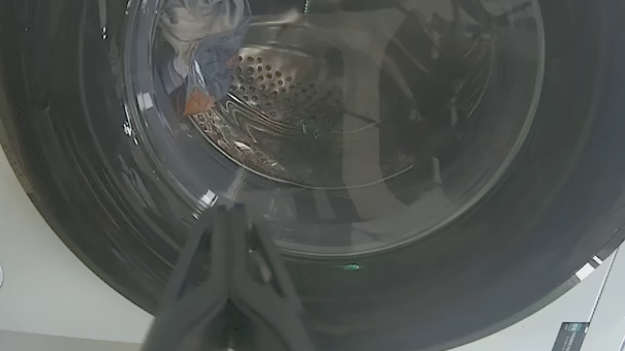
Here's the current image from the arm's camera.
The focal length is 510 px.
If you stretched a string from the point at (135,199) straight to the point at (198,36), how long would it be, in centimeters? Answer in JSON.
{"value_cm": 14.4}
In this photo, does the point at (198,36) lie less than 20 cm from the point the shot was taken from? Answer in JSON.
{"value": false}
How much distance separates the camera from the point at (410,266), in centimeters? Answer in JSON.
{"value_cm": 40.7}
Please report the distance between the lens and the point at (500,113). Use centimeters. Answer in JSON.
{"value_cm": 37.6}
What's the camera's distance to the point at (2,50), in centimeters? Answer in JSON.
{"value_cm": 31.1}
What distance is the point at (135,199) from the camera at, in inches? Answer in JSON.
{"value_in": 15.1}
